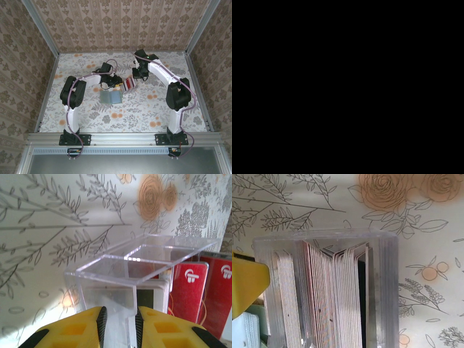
Operator: How far is the credit cards at (326, 306) from me, looking through this camera?
1: 164 mm
2: 51 mm
3: 92 mm
Robot: 1: 164 mm
Operator: Calculate the distance from the credit cards at (326, 306) to the point at (238, 204).
1: 127 mm
2: 81 mm
Robot: 1: 127 mm
Operator: Work out whether the point at (238, 204) or the point at (450, 255) is the more distant one.
1: the point at (238, 204)
2: the point at (450, 255)
Robot: 1: the point at (238, 204)
Operator: the depth at the point at (358, 202)?
1: 558 mm
2: 110 mm
3: 324 mm
4: 189 mm
Robot: 4: 189 mm
Operator: What's the as-the-crow-flies distance from the point at (281, 193) to the point at (292, 313)?
1: 55 mm
2: 99 mm
Robot: 2: 99 mm
